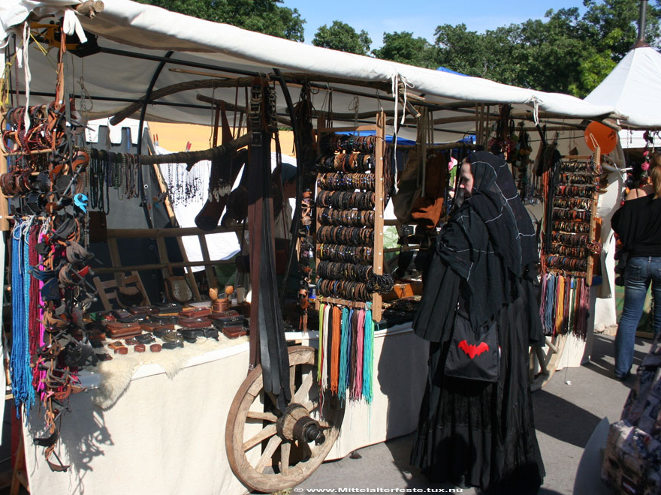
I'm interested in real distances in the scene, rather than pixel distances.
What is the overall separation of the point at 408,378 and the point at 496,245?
125 cm

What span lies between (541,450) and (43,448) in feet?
9.53

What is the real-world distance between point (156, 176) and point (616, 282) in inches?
179

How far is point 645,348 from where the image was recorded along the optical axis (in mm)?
6050

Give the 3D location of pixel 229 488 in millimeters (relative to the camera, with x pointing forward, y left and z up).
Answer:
(2954, 519, -1240)

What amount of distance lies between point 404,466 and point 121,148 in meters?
4.30

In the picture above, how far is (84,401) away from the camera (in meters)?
2.40

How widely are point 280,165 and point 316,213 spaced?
44 cm

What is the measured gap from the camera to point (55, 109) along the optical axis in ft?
6.22

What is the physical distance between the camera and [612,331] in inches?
276

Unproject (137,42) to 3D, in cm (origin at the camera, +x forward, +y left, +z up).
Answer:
(221, 74, 79)

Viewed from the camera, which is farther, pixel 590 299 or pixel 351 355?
pixel 590 299

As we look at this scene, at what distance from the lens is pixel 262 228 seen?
2.83 meters

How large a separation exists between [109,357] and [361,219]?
1393 mm

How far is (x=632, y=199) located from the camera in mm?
4833

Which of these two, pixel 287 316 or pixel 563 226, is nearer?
pixel 287 316

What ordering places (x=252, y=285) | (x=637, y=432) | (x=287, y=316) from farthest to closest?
(x=287, y=316) > (x=252, y=285) > (x=637, y=432)

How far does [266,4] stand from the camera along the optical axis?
23.6 metres

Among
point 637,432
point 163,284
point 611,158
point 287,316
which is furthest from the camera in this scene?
point 611,158

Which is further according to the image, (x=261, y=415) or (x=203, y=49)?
(x=261, y=415)

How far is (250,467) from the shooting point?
9.74 feet

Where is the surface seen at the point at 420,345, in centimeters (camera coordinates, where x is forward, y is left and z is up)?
(378, -59, -64)

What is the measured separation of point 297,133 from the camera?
10.8 ft
